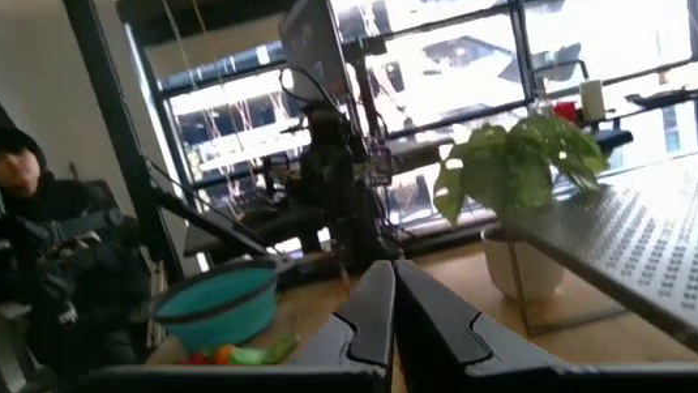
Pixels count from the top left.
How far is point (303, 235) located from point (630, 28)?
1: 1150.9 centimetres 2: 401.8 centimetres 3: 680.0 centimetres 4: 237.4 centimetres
2: 401.8 centimetres
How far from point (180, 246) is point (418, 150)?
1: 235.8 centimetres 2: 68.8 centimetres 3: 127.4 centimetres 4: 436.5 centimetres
2: 68.8 centimetres
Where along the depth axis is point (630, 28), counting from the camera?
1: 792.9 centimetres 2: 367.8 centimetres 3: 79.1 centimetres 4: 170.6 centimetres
2: 367.8 centimetres
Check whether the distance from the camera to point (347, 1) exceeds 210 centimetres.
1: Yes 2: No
1: Yes
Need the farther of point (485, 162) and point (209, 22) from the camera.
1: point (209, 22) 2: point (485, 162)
1: point (209, 22)
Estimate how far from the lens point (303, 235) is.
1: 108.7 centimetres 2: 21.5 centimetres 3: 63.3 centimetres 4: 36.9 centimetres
1: 108.7 centimetres
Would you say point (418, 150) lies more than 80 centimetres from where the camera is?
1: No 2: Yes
2: Yes
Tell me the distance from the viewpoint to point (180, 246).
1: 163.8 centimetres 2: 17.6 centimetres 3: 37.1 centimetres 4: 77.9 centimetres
4: 77.9 centimetres
